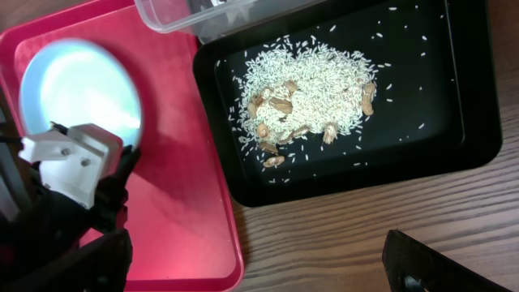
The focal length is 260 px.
Tell me the along-axis distance from the gripper's tips to the black tray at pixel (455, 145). Give it in inches. Number only.
Answer: 7.2
how far sideways is the pale round plate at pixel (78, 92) from the tool tip
Give it in inches. Number only. Count right as positive.
Answer: -9.7
So is the black tray left of the fingers, or right of them?
Answer: right
Checking: how far is the pale round plate from my camera right now? Give it in inches. Number only.
Answer: 14.0
